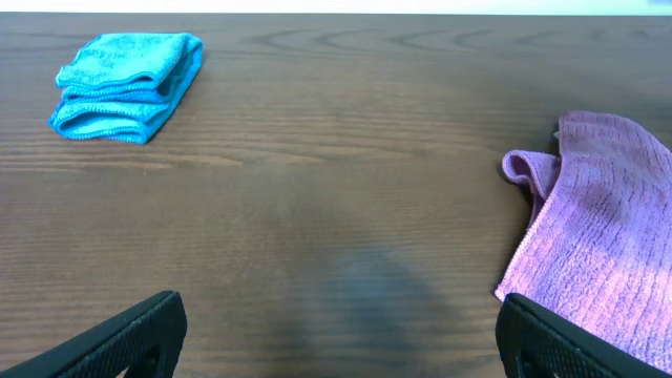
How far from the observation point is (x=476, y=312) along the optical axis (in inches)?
8.99

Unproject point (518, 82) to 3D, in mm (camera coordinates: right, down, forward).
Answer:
(228, -137, 432)

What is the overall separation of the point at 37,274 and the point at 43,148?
143 mm

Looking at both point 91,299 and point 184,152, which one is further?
point 184,152

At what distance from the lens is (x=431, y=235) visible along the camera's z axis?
10.59 inches

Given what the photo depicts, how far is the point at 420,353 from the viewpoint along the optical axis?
0.209 metres

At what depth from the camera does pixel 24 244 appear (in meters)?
0.246

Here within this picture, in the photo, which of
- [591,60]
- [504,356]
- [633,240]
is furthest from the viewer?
[591,60]

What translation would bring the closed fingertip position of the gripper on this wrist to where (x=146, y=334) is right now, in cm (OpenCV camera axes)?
(-4.3, 0.0, -1.8)

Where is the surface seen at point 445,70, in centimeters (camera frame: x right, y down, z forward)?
(13.9, -15.5, 44.4)

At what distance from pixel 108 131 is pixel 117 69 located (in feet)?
0.201

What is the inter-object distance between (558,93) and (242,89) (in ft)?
1.260

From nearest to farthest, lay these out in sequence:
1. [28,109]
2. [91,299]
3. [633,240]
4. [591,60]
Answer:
[91,299] < [633,240] < [28,109] < [591,60]

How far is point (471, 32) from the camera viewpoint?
52.9 cm

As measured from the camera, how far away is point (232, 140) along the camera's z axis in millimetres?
333

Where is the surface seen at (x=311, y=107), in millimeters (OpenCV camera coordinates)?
(-31, -90, 375)

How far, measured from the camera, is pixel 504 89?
41.9 centimetres

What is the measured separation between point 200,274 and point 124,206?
9.6 centimetres

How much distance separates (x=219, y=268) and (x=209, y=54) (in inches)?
12.67

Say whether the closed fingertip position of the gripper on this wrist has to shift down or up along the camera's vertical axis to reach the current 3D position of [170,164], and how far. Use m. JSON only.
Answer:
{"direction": "up", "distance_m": 0.057}

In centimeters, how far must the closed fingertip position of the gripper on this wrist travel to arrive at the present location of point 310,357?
13.0

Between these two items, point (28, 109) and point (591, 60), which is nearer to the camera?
point (28, 109)

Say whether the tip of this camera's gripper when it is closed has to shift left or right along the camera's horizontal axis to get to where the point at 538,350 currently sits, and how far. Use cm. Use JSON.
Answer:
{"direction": "right", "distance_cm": 4.6}

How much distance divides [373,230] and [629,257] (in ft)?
0.623

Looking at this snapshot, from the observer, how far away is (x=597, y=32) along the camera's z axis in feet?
1.822

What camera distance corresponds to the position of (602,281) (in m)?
0.240

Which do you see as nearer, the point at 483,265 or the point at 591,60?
the point at 483,265
